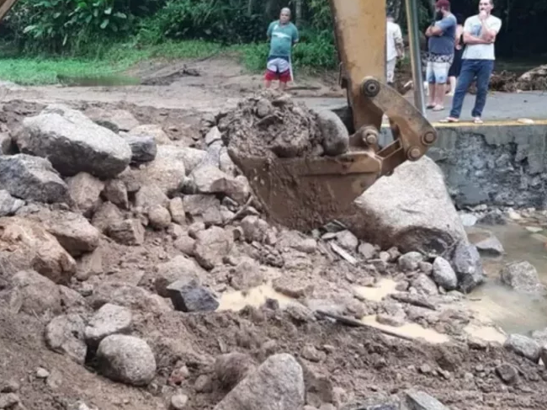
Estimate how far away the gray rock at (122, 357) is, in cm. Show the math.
Endpoints: (95, 360), (156, 360)
Real size ~ 30.0 cm
Size in pixels = 156 - 95 = 61 px
Focal length ~ 760 px
Distance = focal length * real size / size in pixels = 760 * 30.0 / 61 = 373.8 cm
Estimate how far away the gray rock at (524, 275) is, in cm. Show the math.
Endpoints: (500, 279), (540, 279)
Real size ~ 34.3 cm
Size in pixels = 540 - 500 = 40 px
Distance = focal length * real size / size in pixels = 760 * 34.3 / 40 = 651.7 cm
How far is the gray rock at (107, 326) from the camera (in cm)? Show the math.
Endpoints: (84, 339), (130, 310)
Real size ~ 28.9 cm
Size in pixels = sqrt((130 - 84)**2 + (339 - 310)**2) = 54 px
Distance = focal length * real size / size in pixels = 760 * 28.9 / 54 = 406.7 cm
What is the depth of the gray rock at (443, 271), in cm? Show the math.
Endpoints: (434, 258), (454, 289)
Real size ~ 30.4 cm
Size in pixels = sqrt((454 - 434)**2 + (289 - 258)**2) = 37 px
Distance = focal length * real size / size in pixels = 760 * 30.4 / 37 = 624.4 cm
